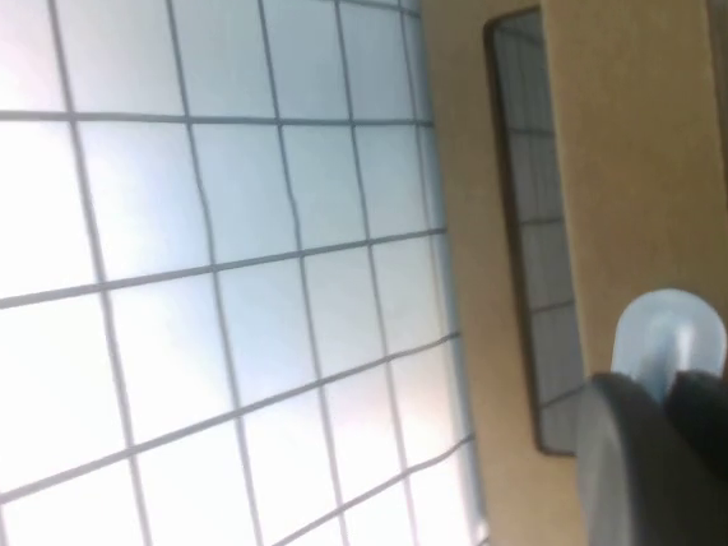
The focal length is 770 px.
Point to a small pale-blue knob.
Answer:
[668, 334]

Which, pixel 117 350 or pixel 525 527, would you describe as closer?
pixel 117 350

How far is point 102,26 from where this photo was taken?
0.769ft

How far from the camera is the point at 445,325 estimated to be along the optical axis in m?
0.356

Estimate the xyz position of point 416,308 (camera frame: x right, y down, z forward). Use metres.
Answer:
(0.023, 0.016, 0.342)

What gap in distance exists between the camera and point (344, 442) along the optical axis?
0.299 m

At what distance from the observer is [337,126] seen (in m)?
0.313

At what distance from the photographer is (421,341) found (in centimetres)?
34.2

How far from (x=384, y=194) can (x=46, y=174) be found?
0.497 ft

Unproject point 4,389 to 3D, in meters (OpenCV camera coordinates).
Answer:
(-0.095, 0.031, 0.204)

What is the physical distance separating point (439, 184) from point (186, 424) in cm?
17.6

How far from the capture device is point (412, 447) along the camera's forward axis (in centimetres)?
33.0

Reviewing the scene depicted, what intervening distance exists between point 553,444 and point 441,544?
0.066 m

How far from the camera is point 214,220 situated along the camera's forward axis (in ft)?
0.858

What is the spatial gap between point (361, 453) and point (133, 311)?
0.380 feet

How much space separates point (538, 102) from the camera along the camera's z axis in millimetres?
343

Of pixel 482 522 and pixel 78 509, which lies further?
pixel 482 522

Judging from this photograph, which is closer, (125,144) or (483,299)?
(125,144)
